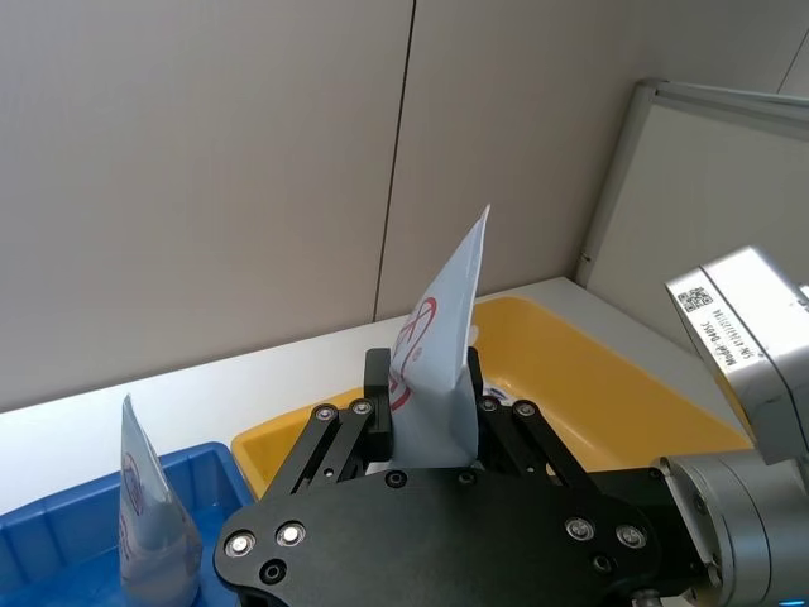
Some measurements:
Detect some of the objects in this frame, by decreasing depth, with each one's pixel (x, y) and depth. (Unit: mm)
- yellow plastic bin: [609, 412], 558 mm
- blue plastic bin: [60, 549], 369 mm

